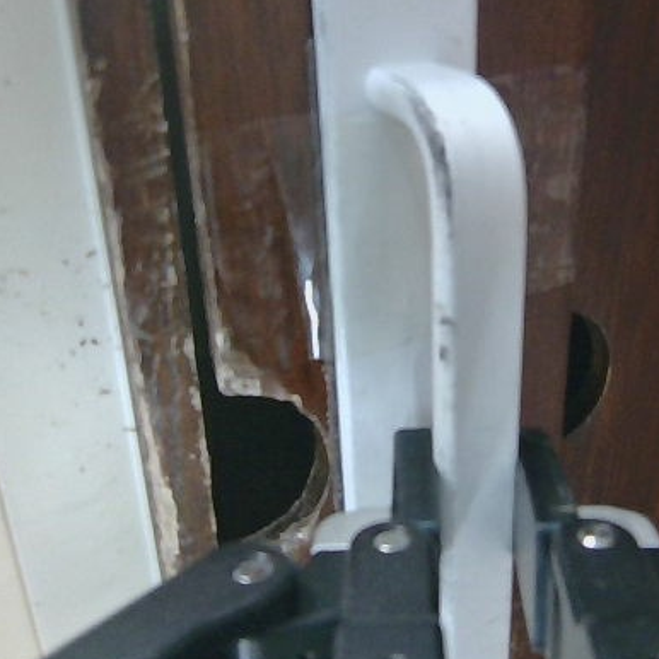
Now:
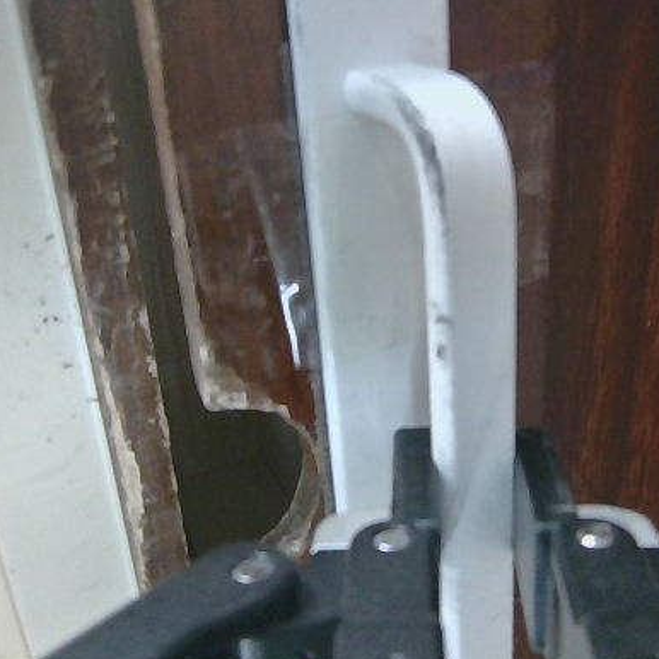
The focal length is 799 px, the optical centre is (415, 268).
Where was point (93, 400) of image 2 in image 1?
[130, 430]
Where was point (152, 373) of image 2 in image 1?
[195, 405]
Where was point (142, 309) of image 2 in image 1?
[188, 337]
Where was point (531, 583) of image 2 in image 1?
moved
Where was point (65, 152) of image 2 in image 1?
[111, 163]
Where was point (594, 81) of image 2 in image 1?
out of view
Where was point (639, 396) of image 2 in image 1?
out of view
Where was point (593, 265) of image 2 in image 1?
out of view
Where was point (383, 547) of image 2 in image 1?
moved
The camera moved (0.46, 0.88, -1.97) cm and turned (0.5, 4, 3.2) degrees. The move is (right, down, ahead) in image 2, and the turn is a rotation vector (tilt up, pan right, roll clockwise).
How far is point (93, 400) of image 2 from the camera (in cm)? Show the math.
In image 1: (130, 430)
Lens distortion: small
With the camera's turn undone = (130, 430) rotated by (-0.5, -4, -3.2) degrees = (75, 460)
Shift in y = 460 - 400 = 60 px
Pixels from centre = 460 - 268 = 192 px
Depth = (focal length × move down - pixels from centre × move ahead) / shift = (799 × 0.88 - 192 × (-1.97)) / 60 = (703.12 - (-378.24)) / 60 = 1081.36 / 60 = 18.0 cm
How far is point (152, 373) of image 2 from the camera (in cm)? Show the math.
In image 1: (195, 405)
Lens distortion: small
With the camera's turn undone = (195, 405) rotated by (-0.5, -4, -3.2) degrees = (142, 429)
Shift in y = 429 - 373 = 56 px
Pixels from centre = 429 - 268 = 161 px
Depth = (focal length × move down - pixels from centre × move ahead) / shift = (799 × 0.88 - 161 × (-1.97)) / 56 = (703.12 - (-317.17)) / 56 = 1020.29 / 56 = 18.2 cm
